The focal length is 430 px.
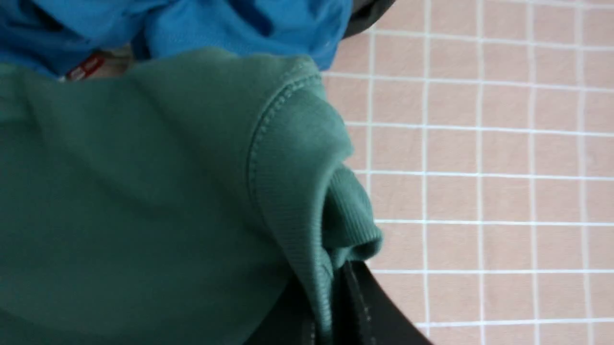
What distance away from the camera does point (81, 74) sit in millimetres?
320

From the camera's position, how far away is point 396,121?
0.363m

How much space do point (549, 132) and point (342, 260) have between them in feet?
1.136

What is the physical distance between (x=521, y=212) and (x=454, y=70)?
13.3 cm

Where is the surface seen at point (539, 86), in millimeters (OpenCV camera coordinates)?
(197, -83, 386)

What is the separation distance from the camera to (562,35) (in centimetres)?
39.6

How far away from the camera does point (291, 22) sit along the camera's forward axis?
0.956ft

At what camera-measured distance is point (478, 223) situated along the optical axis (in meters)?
0.361

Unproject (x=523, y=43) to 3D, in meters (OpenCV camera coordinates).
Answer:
(0.184, -0.122, 0.389)

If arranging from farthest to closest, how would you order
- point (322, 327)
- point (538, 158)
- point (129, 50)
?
1. point (538, 158)
2. point (129, 50)
3. point (322, 327)

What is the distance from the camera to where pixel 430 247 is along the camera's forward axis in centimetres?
35.2

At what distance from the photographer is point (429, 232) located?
1.161 ft

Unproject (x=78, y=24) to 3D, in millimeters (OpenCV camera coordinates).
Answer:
(-132, -87, 242)

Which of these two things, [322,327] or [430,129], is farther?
[430,129]

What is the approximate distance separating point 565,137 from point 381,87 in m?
0.169

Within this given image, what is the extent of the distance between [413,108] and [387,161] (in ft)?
0.170

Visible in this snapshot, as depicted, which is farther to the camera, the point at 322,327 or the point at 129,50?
the point at 129,50

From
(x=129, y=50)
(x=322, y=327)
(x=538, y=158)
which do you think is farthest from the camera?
(x=538, y=158)

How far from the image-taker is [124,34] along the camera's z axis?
10.84 inches

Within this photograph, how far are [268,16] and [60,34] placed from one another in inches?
5.11

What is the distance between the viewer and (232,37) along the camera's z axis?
0.288 metres

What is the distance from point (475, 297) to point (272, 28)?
10.18 inches
